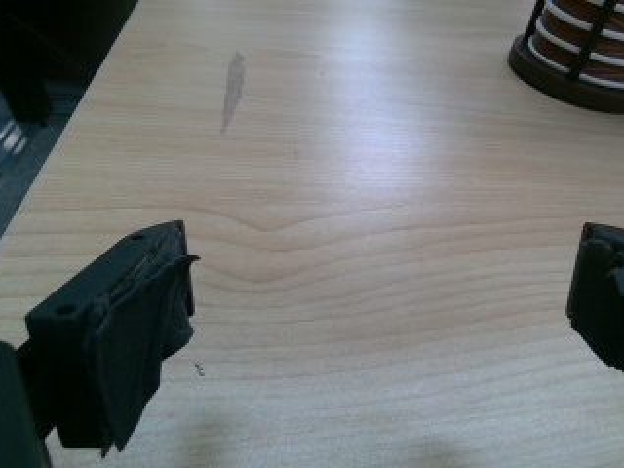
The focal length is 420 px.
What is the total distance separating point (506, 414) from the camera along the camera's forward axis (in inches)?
4.75

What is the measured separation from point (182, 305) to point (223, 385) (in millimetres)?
44

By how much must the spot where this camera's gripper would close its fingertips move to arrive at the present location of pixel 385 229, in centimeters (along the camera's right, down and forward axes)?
(1.4, -1.0, 6.0)

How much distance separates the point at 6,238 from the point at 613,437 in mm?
207

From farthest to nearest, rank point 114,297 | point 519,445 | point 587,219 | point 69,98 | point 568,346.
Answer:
point 69,98, point 587,219, point 568,346, point 519,445, point 114,297

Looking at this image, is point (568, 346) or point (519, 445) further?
point (568, 346)

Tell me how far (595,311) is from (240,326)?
0.098 metres

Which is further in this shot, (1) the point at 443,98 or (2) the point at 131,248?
(1) the point at 443,98

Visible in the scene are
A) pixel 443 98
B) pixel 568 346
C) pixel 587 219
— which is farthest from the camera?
pixel 443 98

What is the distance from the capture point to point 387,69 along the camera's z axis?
11.00 inches

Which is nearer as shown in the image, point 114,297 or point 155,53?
point 114,297

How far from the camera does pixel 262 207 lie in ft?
0.577

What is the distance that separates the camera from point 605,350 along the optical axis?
0.082 meters

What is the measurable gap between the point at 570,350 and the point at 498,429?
0.043 metres

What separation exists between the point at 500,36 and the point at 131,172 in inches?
12.52

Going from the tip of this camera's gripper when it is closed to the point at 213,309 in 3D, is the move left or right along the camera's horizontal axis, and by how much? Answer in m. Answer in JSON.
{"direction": "left", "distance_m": 0.048}

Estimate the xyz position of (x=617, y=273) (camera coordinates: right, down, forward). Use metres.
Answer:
(0.057, 0.008, 0.076)

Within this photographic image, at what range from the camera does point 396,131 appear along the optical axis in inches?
8.90

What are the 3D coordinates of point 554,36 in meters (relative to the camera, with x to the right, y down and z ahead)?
(0.159, -0.130, 0.266)

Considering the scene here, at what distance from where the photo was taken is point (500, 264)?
0.163m

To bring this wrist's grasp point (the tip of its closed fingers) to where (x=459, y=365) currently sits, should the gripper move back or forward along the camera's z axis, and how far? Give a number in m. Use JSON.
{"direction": "forward", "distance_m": 0.019}

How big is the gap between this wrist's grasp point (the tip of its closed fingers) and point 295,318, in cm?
4.0

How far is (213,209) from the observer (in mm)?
173

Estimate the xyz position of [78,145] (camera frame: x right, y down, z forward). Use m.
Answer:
(-0.105, -0.040, 0.196)

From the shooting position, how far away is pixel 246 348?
131 mm

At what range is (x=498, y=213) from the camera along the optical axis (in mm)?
185

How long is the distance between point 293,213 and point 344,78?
12.8 cm
